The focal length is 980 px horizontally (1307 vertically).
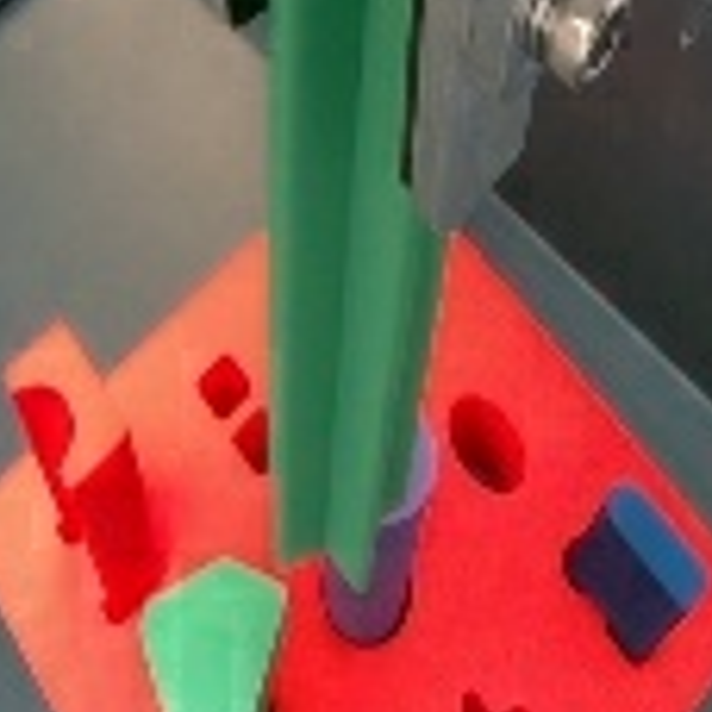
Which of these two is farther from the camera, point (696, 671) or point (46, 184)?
point (46, 184)

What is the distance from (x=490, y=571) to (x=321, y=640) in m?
0.070

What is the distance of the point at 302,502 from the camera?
0.215 metres

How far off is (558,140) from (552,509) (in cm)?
14.6

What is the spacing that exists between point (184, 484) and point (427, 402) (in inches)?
4.13

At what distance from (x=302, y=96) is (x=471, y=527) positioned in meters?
0.277

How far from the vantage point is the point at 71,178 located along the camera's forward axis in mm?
504

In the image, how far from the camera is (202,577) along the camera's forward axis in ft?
0.932

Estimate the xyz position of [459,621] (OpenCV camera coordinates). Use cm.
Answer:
(4.0, 7.7, 38.8)

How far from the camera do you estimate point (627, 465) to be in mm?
415

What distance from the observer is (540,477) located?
16.14 inches

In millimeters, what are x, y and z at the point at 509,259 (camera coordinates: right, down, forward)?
(78, -38, 503)

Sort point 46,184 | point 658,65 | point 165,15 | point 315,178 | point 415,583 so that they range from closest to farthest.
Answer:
point 315,178, point 415,583, point 658,65, point 46,184, point 165,15

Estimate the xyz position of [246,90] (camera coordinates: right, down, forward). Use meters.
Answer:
(-0.060, -0.110, 0.529)

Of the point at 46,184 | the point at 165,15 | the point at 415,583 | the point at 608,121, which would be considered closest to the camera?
the point at 415,583

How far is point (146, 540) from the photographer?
357mm

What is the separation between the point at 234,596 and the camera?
0.928 feet

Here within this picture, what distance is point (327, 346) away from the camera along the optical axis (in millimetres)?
183

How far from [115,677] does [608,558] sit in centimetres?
18.7

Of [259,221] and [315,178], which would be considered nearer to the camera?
[315,178]

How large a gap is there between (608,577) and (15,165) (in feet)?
1.094

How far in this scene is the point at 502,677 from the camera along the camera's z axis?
0.382 meters

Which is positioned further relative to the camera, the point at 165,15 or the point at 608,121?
the point at 165,15
